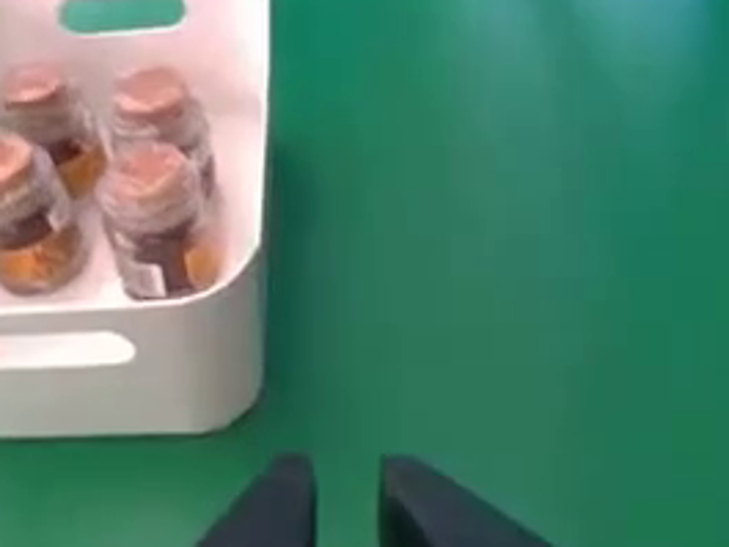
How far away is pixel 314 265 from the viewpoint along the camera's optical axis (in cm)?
37.4

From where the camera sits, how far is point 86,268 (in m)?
0.370

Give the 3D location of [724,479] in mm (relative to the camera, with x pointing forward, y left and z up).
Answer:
(304, -116, -68)

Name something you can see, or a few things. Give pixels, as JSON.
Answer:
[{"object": "small brownish jars", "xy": [83, 180]}]

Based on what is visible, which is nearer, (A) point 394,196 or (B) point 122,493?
(B) point 122,493

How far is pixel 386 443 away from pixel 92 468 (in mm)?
106

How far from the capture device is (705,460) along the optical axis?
0.309 meters

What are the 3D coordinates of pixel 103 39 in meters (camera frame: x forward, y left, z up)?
(0.403, 0.120, 0.107)

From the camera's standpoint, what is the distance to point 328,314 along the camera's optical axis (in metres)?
0.355

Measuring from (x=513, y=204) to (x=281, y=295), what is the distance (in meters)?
0.108

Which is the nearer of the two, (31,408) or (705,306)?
(31,408)

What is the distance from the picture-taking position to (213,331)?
27.4cm

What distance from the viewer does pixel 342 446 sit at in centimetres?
31.4

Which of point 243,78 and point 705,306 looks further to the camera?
point 243,78

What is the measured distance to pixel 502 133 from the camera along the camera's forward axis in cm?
42.6

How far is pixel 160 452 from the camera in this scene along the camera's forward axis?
0.313m

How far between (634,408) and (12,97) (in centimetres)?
26.8

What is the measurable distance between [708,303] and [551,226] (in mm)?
67
